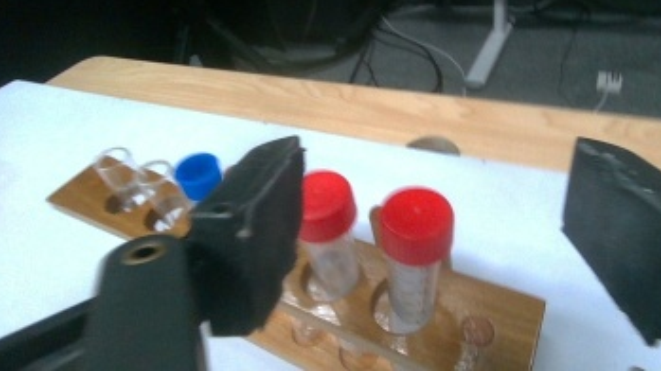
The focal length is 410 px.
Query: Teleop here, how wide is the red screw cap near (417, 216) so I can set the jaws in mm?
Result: 19
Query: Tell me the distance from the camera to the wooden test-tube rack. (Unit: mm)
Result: 131
